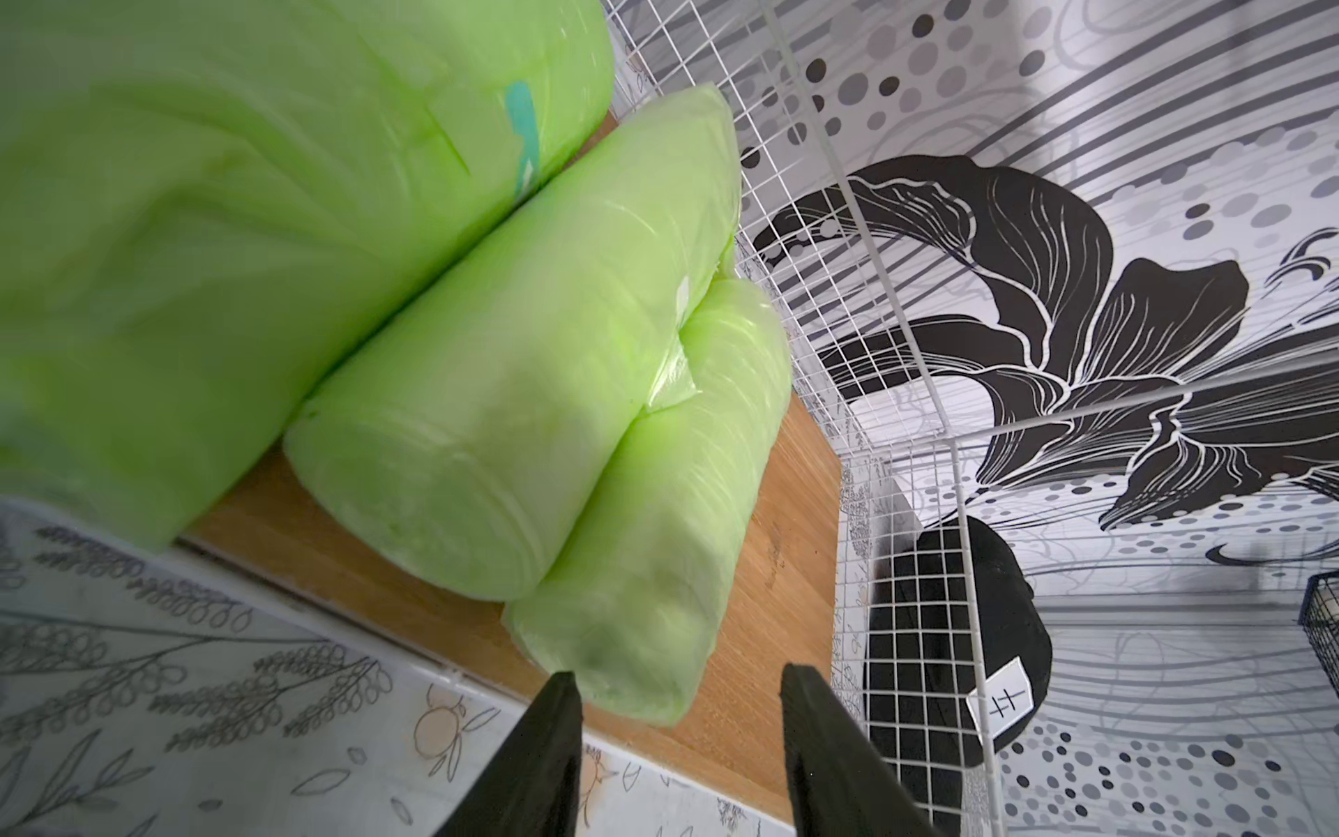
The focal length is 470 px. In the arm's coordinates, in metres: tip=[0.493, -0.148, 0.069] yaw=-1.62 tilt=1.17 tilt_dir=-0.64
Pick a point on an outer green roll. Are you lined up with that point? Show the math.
Outer green roll: pixel (258, 161)
Where the gripper would land if lowered straight down: (665, 686)
Offset right in the picture ~ -0.084 m
Offset up in the picture ~ 0.057 m
Picture right, in the arm's axes = (cos(yaw), sin(yaw)) = (cos(-1.62), sin(-1.62)) = (-0.049, -0.999)
Picture up, in the arm's axes = (-sin(yaw), cos(yaw)) = (0.999, -0.049)
Move = offset right * picture right + offset up * picture up = -0.084 * (-0.049, -0.999) + 0.057 * (0.999, -0.049) = (0.061, 0.081) m
New position = tip + move = (0.493, -0.148) + (0.061, 0.081) = (0.554, -0.067) m
Length of the move = sqrt(0.061**2 + 0.081**2) = 0.101 m
Lined up (within 0.02 m)? 0.101 >= 0.02, so no
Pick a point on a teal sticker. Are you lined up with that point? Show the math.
Teal sticker: pixel (518, 94)
Where the gripper would land if lowered straight down: (665, 686)
Offset right in the picture ~ -0.055 m
Offset up in the picture ~ 0.100 m
Picture right, in the arm's axes = (cos(yaw), sin(yaw)) = (cos(-1.62), sin(-1.62)) = (-0.049, -0.999)
Picture up, in the arm's axes = (-sin(yaw), cos(yaw)) = (0.999, -0.049)
Move = offset right * picture right + offset up * picture up = -0.055 * (-0.049, -0.999) + 0.100 * (0.999, -0.049) = (0.103, 0.050) m
New position = tip + move = (0.493, -0.148) + (0.103, 0.050) = (0.596, -0.098) m
Length of the move = sqrt(0.103**2 + 0.050**2) = 0.114 m
Lined up (within 0.02 m)? 0.114 >= 0.02, so no
